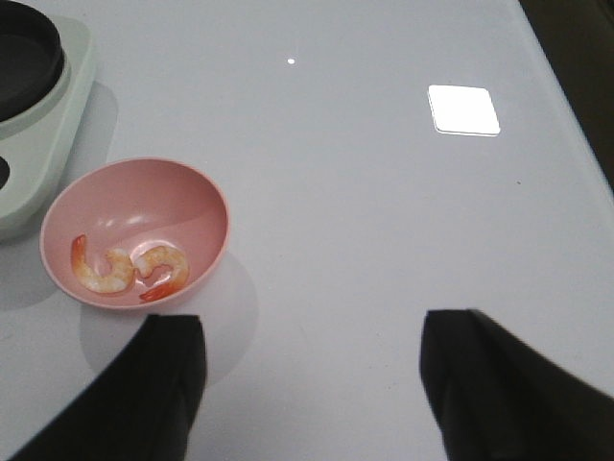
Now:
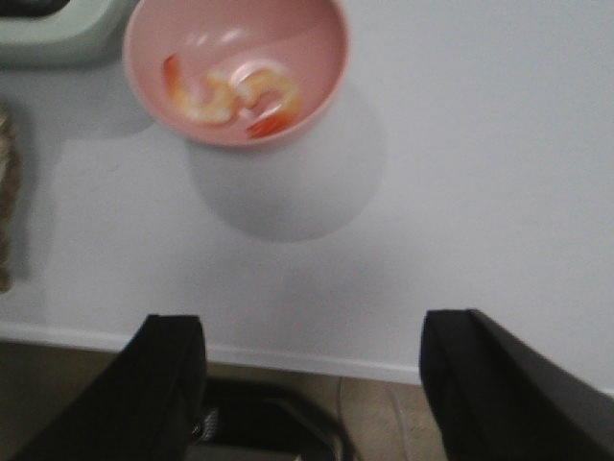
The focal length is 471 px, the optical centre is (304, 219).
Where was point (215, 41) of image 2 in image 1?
[120, 225]
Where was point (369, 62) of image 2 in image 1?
[247, 241]
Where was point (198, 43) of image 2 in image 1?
[105, 226]
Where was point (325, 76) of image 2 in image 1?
[210, 251]
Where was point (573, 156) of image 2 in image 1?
[403, 311]
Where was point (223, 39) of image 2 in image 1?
[127, 223]
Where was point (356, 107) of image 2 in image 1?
[237, 275]
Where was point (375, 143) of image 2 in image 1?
[252, 304]
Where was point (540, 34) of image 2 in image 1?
[372, 222]
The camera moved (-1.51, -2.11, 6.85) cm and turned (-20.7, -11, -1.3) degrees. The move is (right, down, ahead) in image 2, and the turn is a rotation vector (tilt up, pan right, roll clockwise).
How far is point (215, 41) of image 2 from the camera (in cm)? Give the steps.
In image 1: (120, 225)
Lens distortion: small
With the camera's turn undone = (120, 225) rotated by (20.7, 11, 1.3) degrees = (213, 49)
Disparity in y = 49 - 41 = 8 px, too small to triangulate
Depth: about 32.7 cm
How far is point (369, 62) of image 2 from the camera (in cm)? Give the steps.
In image 1: (247, 241)
Lens distortion: small
With the camera's turn undone = (247, 241) rotated by (20.7, 11, 1.3) degrees = (340, 65)
Disparity in x = 340 - 369 = -29 px
Pixels from centre = 340 - 304 = 36 px
Depth = (focal length * move right - pixels from centre * move ahead) / disparity = (471 * (-1.51) - 36 * 6.85) / (-29) = (-711.21 - 246.6) / (-29) = -957.81 / (-29) = 33.0 cm
